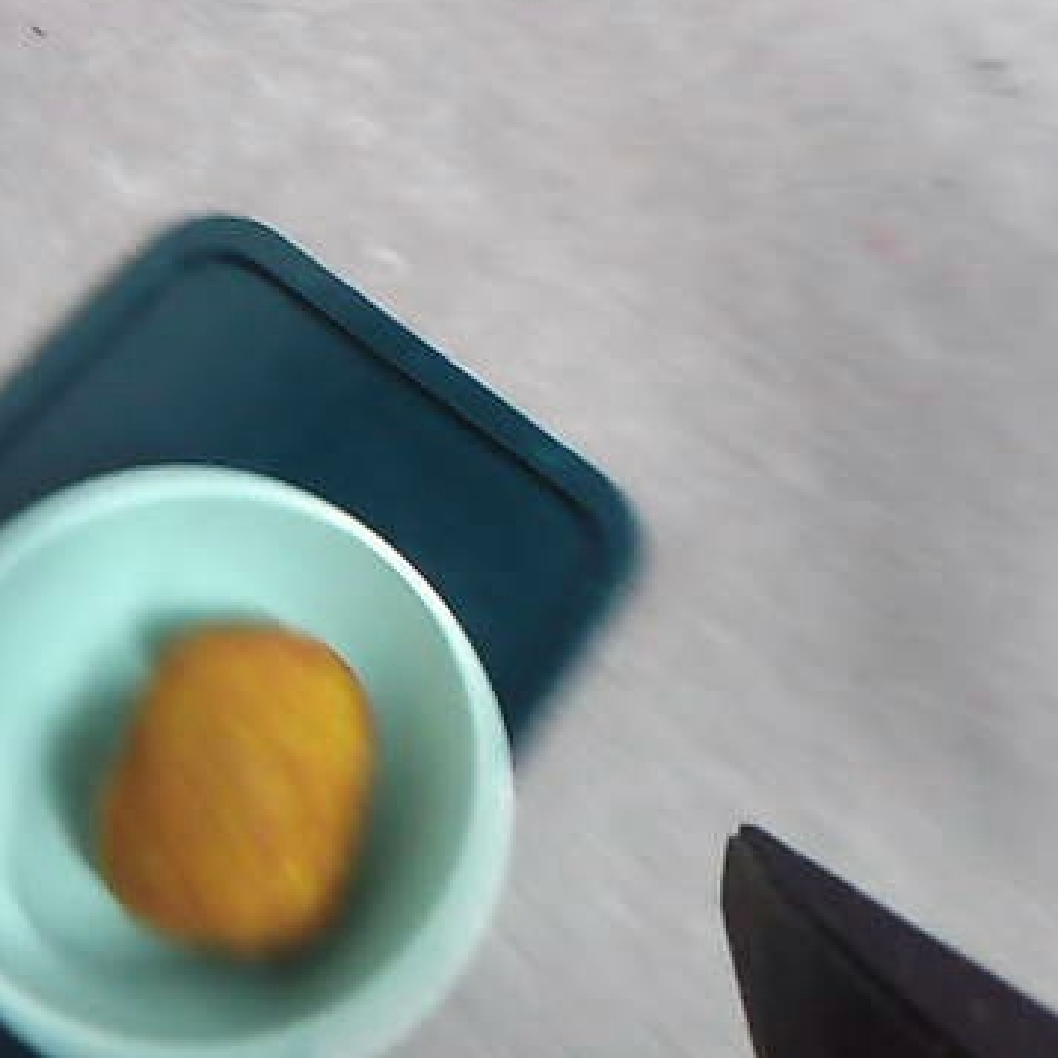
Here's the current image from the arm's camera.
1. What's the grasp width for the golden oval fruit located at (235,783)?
That'd be about 5.6 centimeters.
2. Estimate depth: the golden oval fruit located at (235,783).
Roughly 28.8 centimeters.
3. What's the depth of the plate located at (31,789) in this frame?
Estimated at 31.7 centimeters.
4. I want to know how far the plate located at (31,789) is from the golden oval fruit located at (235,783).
5.8 centimeters
